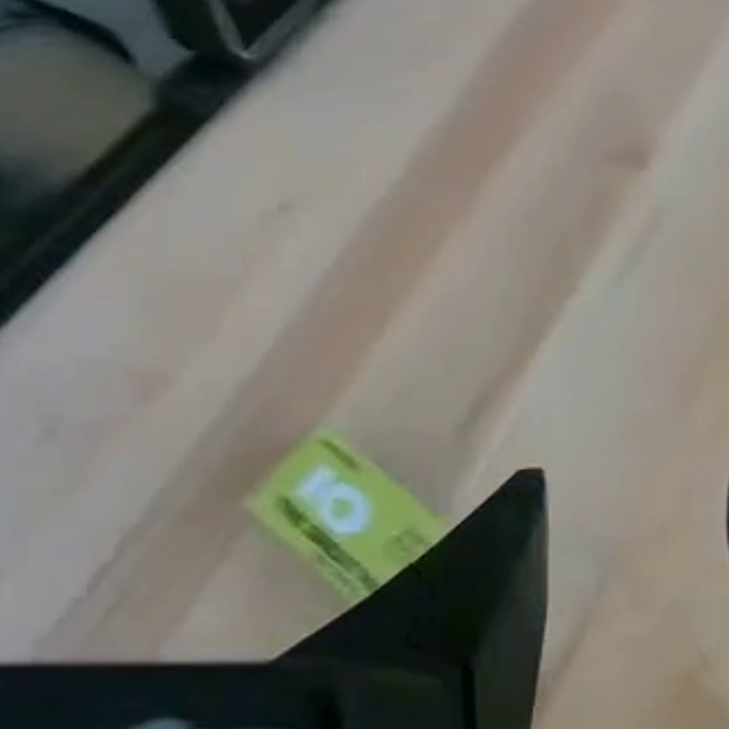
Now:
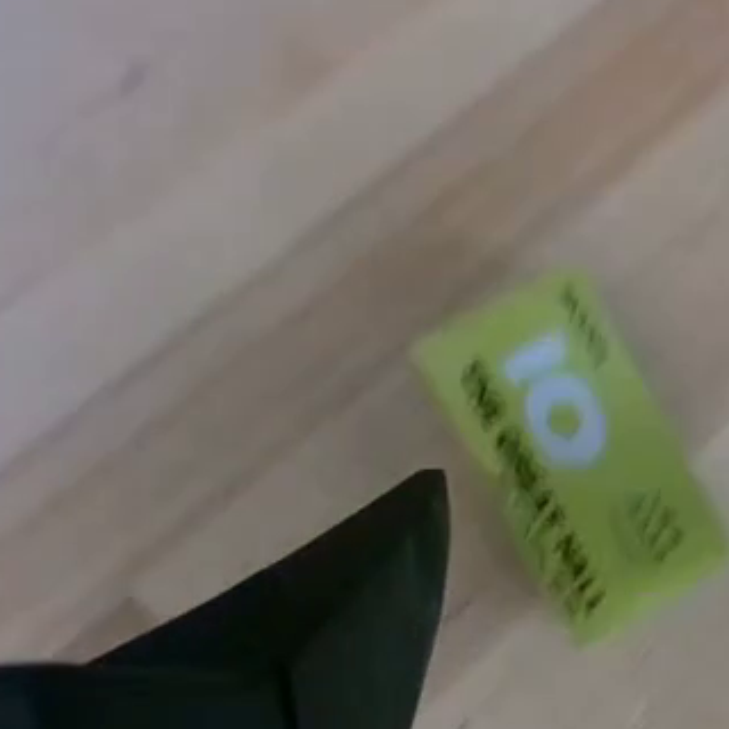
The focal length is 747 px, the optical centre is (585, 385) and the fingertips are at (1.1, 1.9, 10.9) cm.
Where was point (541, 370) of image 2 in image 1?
[320, 487]
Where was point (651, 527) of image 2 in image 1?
[412, 548]
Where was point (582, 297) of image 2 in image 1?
[333, 440]
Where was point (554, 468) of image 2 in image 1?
[342, 537]
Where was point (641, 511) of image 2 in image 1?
[403, 542]
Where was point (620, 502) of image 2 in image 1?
[388, 542]
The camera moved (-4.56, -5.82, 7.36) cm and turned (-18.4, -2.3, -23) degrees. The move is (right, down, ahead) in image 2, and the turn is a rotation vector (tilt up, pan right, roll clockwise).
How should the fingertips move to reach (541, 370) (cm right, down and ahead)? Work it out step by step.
Same point in image 1: (320, 487)
Lens distortion: small
With the camera's turn undone = (320, 487) rotated by (18.4, 2.3, 23) degrees = (375, 143)
Disparity in y = 143 - 370 = -227 px
Pixels from centre = 143 - 385 = -242 px
Depth = (focal length × move down - pixels from centre × move ahead) / disparity = (747 × (-5.82) - (-242) × 7.36) / (-227) = (-4347.54 - (-1781.12)) / (-227) = -2566.42 / (-227) = 11.3 cm
Right of the camera = (x - centre x) × depth / focal length = (541 - 585) × 11.3 / 747 = -0.7 cm
Down from the camera = (y - centre y) × depth / focal length = (370 - 385) × 11.3 / 747 = -0.2 cm
Offset = (right, down, depth) - fingertips = (-0.7, -0.2, 11.3) - (1.1, 1.9, 10.9) = (-1.8, -2.1, 0.4) cm
Between the fingers? no
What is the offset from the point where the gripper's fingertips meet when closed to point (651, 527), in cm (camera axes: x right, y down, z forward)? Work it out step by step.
Same point in image 1: (412, 548)
Lens distortion: small
With the camera's turn undone = (412, 548) rotated by (18.4, 2.3, 23) degrees = (442, 238)
Disparity in y = 238 - 527 = -289 px
Pixels from centre = 238 - 385 = -147 px
Depth = (focal length × move down - pixels from centre × move ahead) / disparity = (747 × (-5.82) - (-147) × 7.36) / (-289) = (-4347.54 - (-1081.92)) / (-289) = -3265.62 / (-289) = 11.3 cm
Right of the camera = (x - centre x) × depth / focal length = (651 - 585) × 11.3 / 747 = 1.0 cm
Down from the camera = (y - centre y) × depth / focal length = (527 - 385) × 11.3 / 747 = 2.1 cm
Offset = (right, down, depth) - fingertips = (1.0, 2.1, 11.3) - (1.1, 1.9, 10.9) = (-0.1, 0.2, 0.4) cm
Between the fingers? yes
